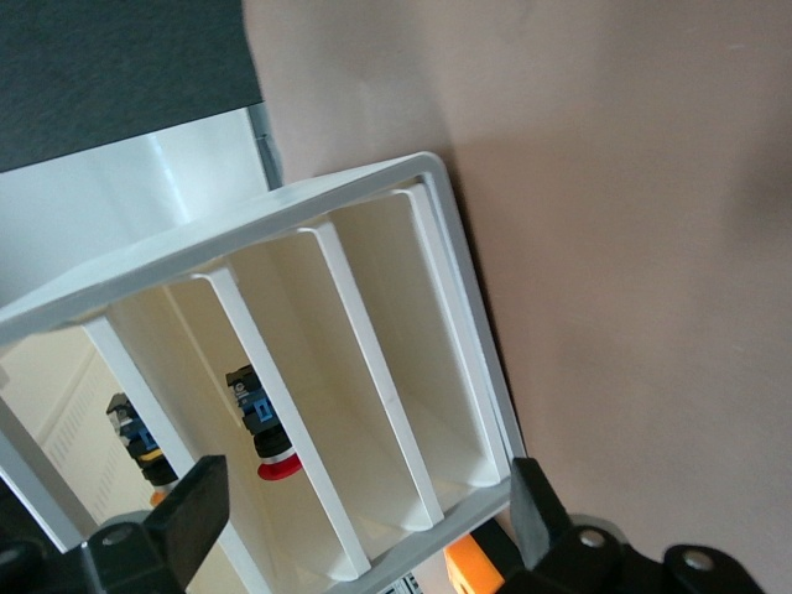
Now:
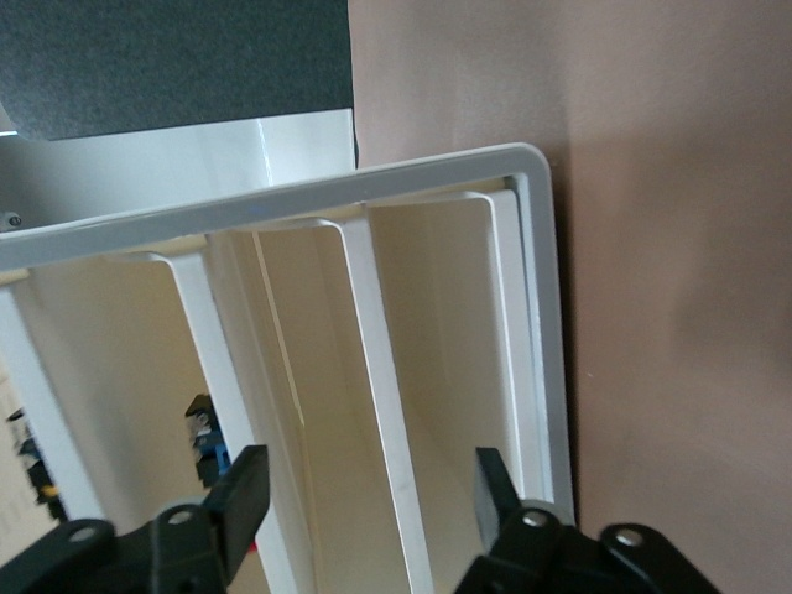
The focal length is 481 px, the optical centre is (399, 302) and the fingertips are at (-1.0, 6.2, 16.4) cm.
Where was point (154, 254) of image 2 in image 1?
[194, 273]
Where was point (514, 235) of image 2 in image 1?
[430, 215]
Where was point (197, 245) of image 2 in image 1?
[224, 261]
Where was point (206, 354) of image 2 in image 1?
[244, 336]
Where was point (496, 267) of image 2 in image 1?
[424, 242]
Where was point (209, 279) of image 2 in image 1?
[236, 283]
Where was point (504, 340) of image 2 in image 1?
[442, 300]
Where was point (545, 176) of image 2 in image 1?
[442, 173]
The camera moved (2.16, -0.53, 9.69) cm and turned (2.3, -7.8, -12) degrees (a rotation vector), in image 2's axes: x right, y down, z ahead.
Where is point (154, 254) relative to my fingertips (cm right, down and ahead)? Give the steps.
In image 1: (194, 273)
Lens distortion: small
Corrected for the turn = (194, 273) rotated by (-2.3, 7.8, 12) degrees = (275, 260)
Shift in x = 275 - 154 = 121 px
Pixels from centre = 275 - 399 = -124 px
Depth = (focal length * move right - pixels from centre * move ahead) / shift = (481 * 2.16 - (-124) * 9.69) / 121 = (1038.96 - (-1201.56)) / 121 = 2240.52 / 121 = 18.5 cm
Right of the camera = (x - centre x) * depth / focal length = (154 - 399) * 18.5 / 481 = -9.4 cm
Down from the camera = (y - centre y) * depth / focal length = (254 - 302) * 18.5 / 481 = -1.8 cm
From the fingertips = (right, down, depth) - fingertips = (-9.4, -1.8, 18.5) - (-1.0, 6.2, 16.4) = (-8.4, -8.0, 2.1) cm
Is that point where the fingertips would close? no
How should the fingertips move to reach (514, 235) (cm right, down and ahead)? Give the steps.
In image 1: (430, 215)
Lens distortion: small
Corrected for the turn = (430, 215) rotated by (-2.3, 7.8, 12) degrees = (512, 248)
Shift in y = 248 - 235 = 13 px
Pixels from centre = 248 - 302 = -54 px
Depth = (focal length * move down - pixels from centre * move ahead) / shift = (481 * (-0.53) - (-54) * 9.69) / 13 = (-254.93 - (-523.26)) / 13 = 268.33 / 13 = 20.6 cm
Right of the camera = (x - centre x) * depth / focal length = (514 - 399) * 20.6 / 481 = 4.9 cm
Down from the camera = (y - centre y) * depth / focal length = (235 - 302) * 20.6 / 481 = -2.9 cm
From the fingertips = (right, down, depth) - fingertips = (4.9, -2.9, 20.6) - (-1.0, 6.2, 16.4) = (5.9, -9.1, 4.2) cm
Is that point where the fingertips would close? no
